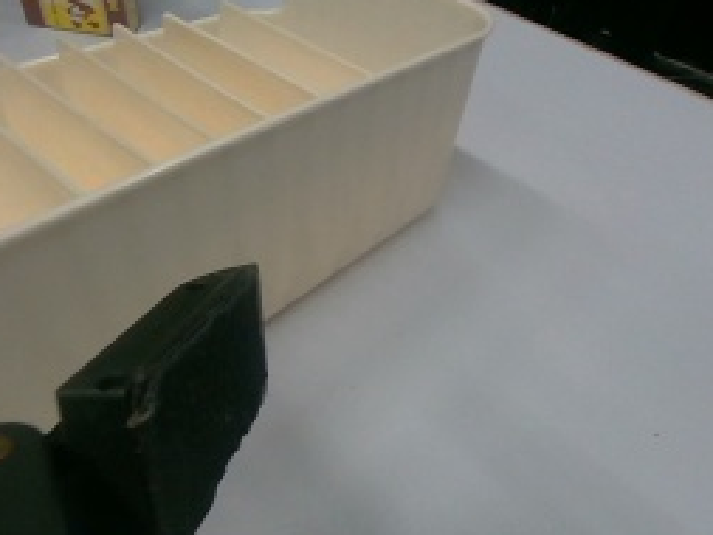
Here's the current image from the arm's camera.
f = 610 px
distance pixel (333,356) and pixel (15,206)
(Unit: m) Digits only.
0.120
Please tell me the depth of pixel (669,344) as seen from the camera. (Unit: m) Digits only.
0.241
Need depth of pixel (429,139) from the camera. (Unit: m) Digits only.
0.239
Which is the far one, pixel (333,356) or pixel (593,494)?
pixel (333,356)
